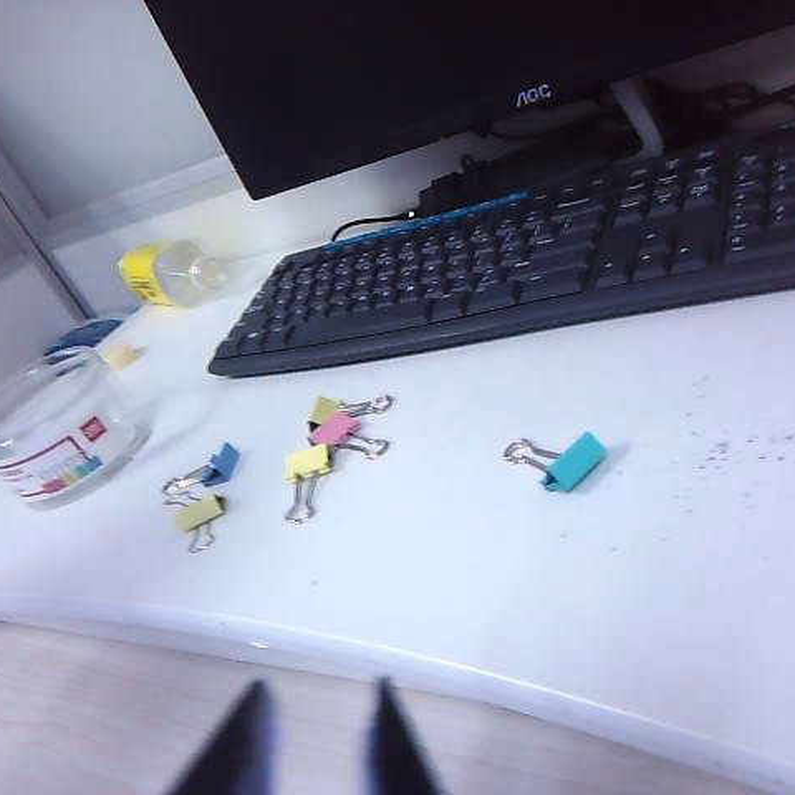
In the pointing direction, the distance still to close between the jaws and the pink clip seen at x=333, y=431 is 11.0 inches.
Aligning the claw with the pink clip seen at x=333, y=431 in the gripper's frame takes 1.2 inches left and 5.9 inches down.
